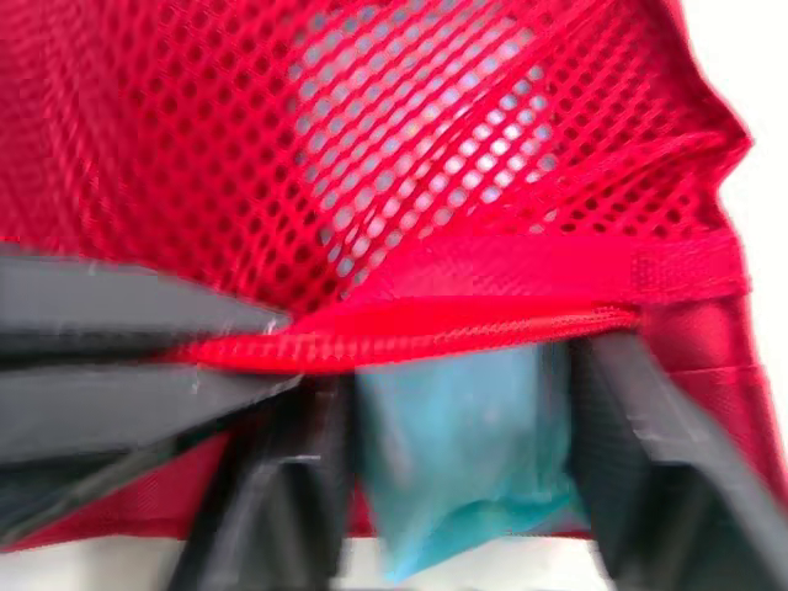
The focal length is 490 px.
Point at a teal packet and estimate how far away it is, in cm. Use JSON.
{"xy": [462, 482], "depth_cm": 7.5}
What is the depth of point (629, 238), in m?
0.095
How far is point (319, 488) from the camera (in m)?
0.062
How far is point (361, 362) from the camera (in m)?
0.063
